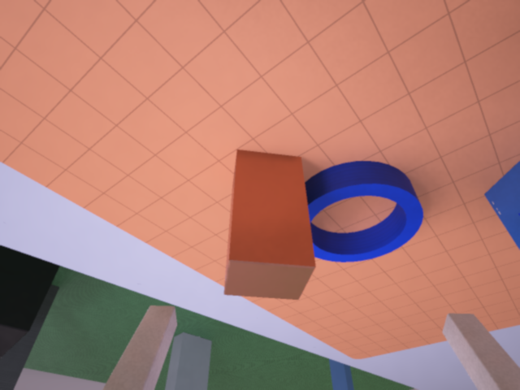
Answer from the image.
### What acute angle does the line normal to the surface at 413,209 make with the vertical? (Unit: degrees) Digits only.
0

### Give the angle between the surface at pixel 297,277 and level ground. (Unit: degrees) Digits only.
0

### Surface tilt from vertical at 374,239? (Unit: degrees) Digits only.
0

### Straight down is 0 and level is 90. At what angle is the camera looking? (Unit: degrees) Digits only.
47

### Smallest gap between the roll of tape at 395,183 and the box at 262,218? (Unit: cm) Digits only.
0.5

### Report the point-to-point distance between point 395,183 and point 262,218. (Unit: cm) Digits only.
10.3

